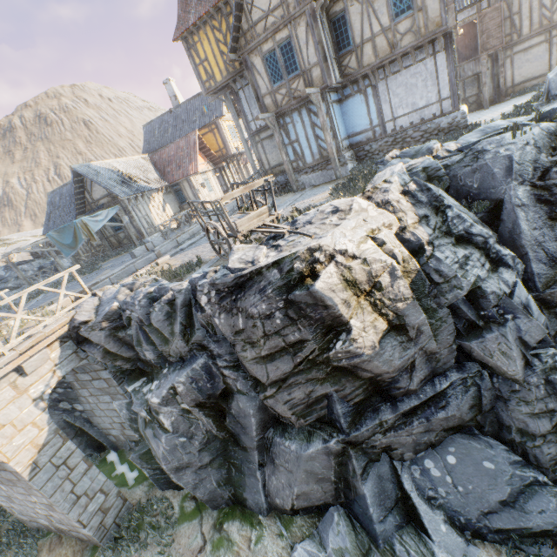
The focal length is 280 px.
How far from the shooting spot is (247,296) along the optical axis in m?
5.87

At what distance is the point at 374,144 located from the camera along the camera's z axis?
14.3 meters

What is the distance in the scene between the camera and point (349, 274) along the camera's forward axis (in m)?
5.65

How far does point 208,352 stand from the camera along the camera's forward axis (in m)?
7.02

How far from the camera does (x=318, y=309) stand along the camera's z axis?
5656 millimetres

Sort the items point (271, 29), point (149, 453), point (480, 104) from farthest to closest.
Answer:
point (480, 104) → point (271, 29) → point (149, 453)

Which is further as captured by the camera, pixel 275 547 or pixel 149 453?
pixel 149 453

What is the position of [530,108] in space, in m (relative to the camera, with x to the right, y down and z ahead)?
(9.53, -6.43, 10.53)

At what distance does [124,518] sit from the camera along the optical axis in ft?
28.5

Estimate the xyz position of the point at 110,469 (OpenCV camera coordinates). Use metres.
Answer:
(-6.69, 7.59, 11.07)

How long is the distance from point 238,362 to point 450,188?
27.2ft

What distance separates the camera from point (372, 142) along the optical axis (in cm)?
1440

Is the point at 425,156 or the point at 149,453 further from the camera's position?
the point at 425,156

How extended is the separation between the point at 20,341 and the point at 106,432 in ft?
19.7

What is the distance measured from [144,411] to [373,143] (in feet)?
49.8

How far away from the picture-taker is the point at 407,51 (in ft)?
38.5

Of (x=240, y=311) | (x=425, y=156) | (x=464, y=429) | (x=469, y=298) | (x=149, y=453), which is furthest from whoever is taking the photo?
(x=425, y=156)

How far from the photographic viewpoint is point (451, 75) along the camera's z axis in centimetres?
1172

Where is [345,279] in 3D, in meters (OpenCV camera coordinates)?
(1.36, 0.03, 5.67)

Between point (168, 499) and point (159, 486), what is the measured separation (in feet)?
2.01

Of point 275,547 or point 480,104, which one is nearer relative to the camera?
point 275,547

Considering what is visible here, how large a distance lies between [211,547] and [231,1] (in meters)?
22.3

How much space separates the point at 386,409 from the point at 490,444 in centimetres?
269
